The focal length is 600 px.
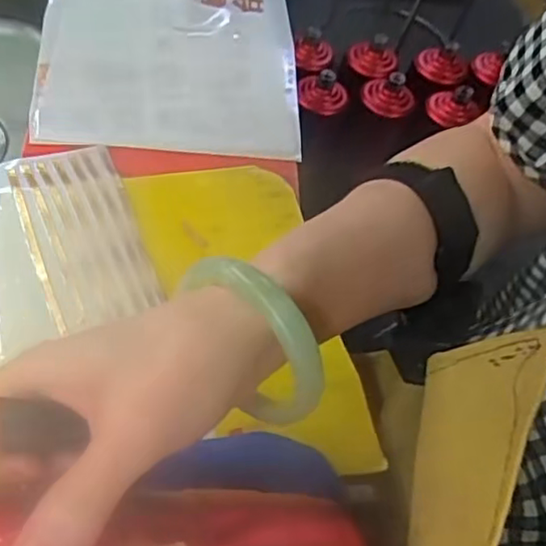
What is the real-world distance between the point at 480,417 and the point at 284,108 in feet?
1.19

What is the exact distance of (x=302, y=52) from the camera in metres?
1.01

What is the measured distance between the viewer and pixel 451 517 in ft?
0.68

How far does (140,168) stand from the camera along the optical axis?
0.46 metres

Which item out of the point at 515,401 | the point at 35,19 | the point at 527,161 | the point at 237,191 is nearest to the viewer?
the point at 515,401

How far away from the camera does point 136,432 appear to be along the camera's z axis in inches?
7.25

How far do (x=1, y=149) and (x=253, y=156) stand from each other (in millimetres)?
292

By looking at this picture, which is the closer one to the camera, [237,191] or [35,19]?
[237,191]

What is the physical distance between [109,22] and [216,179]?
0.763 feet

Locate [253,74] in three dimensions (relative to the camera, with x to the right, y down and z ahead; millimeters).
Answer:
(-25, -173, 559)

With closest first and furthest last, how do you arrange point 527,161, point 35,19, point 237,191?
point 527,161, point 237,191, point 35,19

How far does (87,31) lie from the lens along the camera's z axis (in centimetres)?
55.8

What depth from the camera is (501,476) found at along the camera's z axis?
19.1 centimetres

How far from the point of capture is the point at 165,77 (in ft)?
1.75

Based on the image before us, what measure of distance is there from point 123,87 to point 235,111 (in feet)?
0.32

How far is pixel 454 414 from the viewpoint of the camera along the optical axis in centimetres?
24.3

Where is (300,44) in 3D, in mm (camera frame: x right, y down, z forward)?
(27, -352, 1009)

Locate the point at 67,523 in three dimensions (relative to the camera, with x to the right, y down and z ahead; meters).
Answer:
(-0.065, 0.080, 0.173)

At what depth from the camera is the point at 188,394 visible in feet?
0.64

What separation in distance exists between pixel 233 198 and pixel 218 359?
0.27 meters

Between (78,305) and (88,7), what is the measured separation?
34.8cm

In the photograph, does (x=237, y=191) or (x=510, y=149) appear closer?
(x=510, y=149)
